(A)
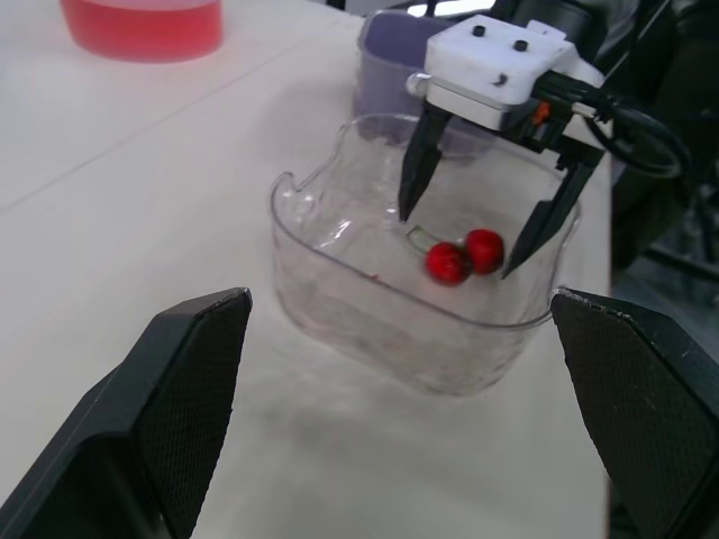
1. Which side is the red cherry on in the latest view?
right
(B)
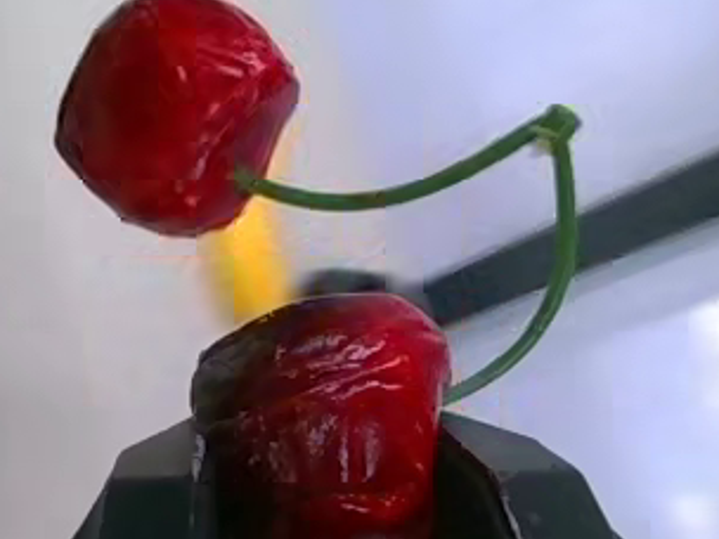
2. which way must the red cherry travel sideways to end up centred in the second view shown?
right
